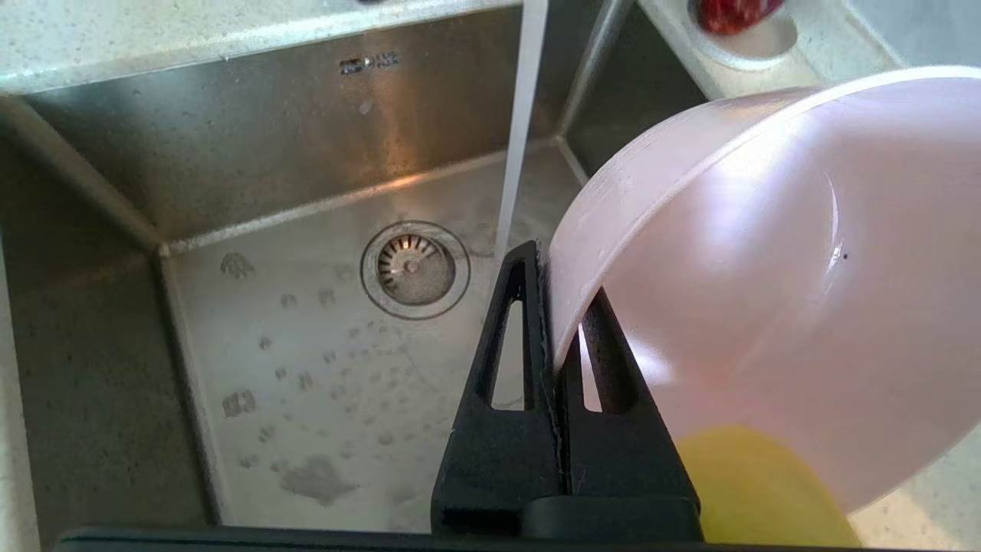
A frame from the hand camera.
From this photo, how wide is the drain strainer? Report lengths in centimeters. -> 11.4 centimetres
